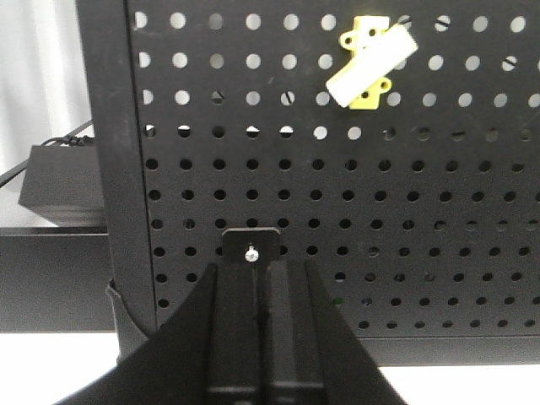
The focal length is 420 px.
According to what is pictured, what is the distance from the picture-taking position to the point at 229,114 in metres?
0.185

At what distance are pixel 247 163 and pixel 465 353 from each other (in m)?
0.166

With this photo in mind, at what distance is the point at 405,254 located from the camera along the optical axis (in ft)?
0.707

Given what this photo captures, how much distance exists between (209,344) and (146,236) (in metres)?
0.140

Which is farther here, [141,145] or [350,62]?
[141,145]

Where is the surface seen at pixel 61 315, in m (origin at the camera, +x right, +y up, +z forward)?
(-0.122, -0.080, 0.256)

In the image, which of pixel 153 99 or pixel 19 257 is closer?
pixel 153 99

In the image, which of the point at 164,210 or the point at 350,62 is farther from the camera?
the point at 164,210

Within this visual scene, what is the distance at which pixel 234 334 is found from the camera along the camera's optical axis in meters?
0.080

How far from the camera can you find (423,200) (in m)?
0.201

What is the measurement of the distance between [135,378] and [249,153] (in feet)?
0.447

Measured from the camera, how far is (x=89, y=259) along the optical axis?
9.53 inches

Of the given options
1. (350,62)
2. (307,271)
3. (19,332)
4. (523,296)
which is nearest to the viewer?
(307,271)

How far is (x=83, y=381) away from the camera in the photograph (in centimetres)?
25.6

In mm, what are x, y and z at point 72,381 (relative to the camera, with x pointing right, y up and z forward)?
(-113, -120, 253)

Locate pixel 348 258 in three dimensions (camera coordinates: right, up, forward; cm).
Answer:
(4.5, -3.8, 21.3)

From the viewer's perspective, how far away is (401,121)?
0.187 m

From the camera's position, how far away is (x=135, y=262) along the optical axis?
213 millimetres

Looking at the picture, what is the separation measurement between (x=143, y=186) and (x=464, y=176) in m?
0.152

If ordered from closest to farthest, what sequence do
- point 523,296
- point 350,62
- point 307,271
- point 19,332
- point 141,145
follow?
point 307,271
point 350,62
point 141,145
point 523,296
point 19,332

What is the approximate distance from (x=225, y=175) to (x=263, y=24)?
69mm

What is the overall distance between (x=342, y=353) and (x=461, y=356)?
0.668 feet

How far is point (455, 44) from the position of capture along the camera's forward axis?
0.176m
